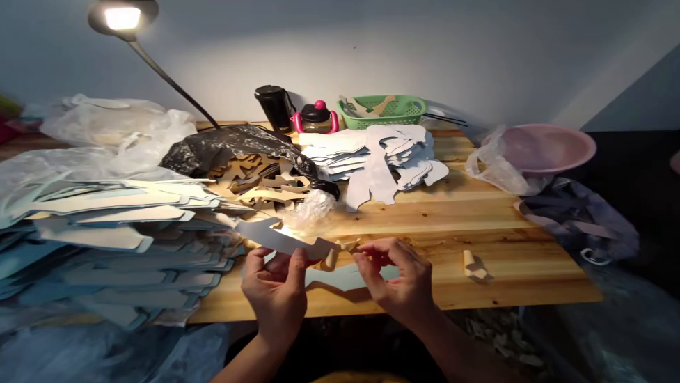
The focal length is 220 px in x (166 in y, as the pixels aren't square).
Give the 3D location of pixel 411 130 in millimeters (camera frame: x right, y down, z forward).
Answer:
(202, -231, 591)

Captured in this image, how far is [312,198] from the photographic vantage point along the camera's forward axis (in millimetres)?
476

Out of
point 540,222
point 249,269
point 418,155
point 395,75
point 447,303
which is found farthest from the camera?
point 395,75

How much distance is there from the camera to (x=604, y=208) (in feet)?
1.63

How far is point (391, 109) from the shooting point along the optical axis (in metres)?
0.76

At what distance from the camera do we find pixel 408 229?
1.510 feet

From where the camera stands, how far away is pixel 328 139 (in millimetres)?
599

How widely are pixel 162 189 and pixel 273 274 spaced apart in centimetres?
25.8

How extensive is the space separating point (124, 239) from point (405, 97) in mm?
817

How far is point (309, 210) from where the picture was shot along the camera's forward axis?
0.45 metres

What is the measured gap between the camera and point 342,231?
0.47 metres

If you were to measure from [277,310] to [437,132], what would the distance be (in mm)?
779

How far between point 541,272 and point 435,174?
306 mm

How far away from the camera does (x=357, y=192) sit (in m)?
0.52

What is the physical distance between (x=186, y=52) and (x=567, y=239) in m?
1.23

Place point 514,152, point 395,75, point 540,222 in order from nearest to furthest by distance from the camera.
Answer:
point 540,222 → point 395,75 → point 514,152

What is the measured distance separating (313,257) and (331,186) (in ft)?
0.66

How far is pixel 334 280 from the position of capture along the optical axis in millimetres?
382

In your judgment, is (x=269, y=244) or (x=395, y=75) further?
(x=395, y=75)

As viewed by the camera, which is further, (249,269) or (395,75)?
(395,75)

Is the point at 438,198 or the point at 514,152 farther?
the point at 514,152

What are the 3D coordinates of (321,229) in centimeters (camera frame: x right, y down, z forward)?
(-3.6, 10.3, 47.1)

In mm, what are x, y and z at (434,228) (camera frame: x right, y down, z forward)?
(199, 103, 458)
